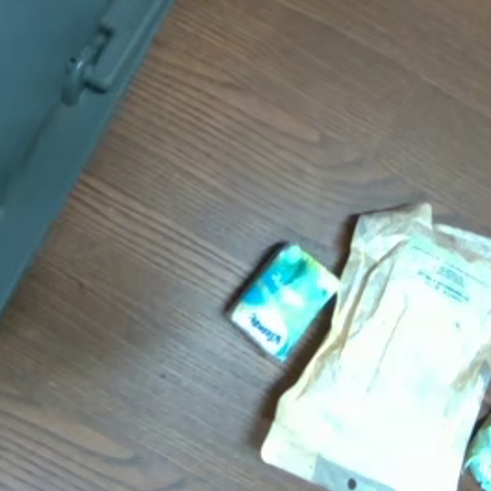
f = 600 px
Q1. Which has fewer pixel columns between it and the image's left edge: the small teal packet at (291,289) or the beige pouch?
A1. the small teal packet

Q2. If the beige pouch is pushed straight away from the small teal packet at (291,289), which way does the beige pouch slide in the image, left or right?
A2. right

